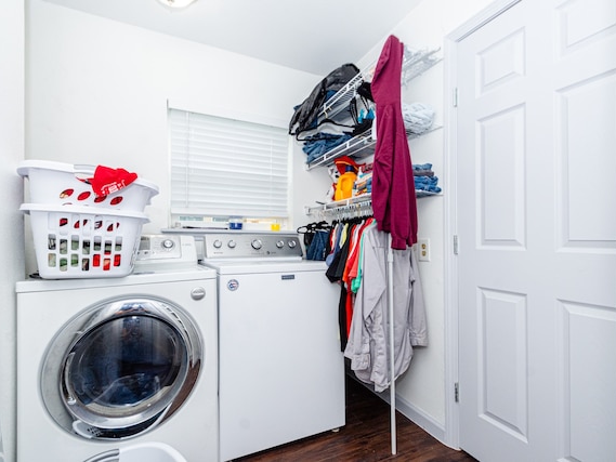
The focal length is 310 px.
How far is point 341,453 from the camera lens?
5.19 ft

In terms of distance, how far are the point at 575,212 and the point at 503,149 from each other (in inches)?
15.9

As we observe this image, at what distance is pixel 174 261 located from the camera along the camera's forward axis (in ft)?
5.71

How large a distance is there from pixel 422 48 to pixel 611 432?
187 cm

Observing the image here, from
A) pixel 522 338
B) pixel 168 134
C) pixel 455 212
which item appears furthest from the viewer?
pixel 168 134

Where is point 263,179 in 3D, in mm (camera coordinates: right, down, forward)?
(-350, -409, 2462)

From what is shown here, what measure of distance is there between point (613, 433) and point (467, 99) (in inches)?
57.5

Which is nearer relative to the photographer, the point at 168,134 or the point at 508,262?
the point at 508,262

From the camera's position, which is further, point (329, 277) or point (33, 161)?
point (329, 277)

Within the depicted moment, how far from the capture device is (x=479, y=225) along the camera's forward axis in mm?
1512

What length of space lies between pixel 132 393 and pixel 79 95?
1757mm

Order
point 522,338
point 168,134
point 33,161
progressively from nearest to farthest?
1. point 33,161
2. point 522,338
3. point 168,134

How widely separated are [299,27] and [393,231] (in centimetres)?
152

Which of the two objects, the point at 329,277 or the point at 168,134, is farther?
the point at 168,134

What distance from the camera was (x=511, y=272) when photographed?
1369 mm

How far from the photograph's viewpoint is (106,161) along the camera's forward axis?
1.99m

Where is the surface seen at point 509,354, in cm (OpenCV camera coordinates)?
(89, 55, 138)

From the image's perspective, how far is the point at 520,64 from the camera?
134 centimetres

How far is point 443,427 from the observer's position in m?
1.65

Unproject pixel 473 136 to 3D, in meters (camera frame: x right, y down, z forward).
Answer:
(0.82, -0.46, 1.53)

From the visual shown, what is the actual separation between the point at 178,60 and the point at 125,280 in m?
1.64

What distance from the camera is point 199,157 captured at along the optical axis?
2271mm

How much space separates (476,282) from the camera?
152 cm
